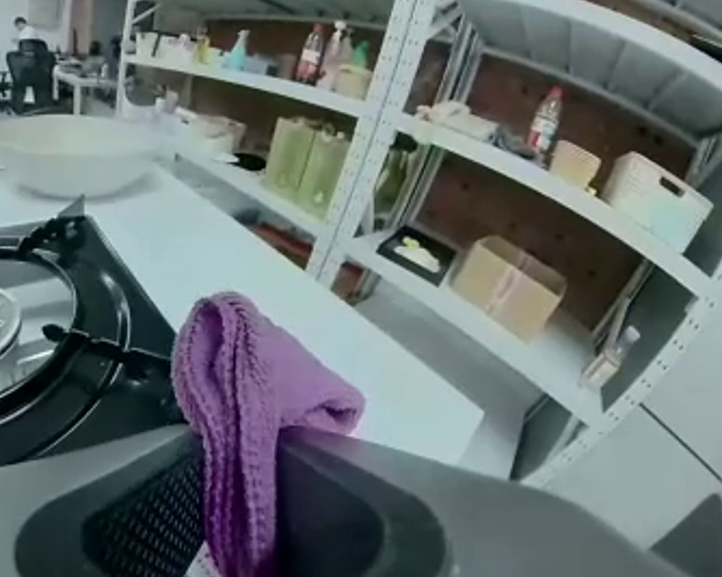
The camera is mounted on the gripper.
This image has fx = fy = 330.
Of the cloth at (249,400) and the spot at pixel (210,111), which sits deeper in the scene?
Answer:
spot at pixel (210,111)
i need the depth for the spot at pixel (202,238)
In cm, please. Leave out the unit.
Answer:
41.3
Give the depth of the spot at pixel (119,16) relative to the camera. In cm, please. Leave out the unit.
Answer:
189.3
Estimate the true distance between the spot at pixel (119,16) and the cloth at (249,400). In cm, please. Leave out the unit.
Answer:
376.3
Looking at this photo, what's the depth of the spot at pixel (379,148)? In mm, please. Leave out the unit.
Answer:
974
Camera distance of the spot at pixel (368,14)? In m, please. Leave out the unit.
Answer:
1.248
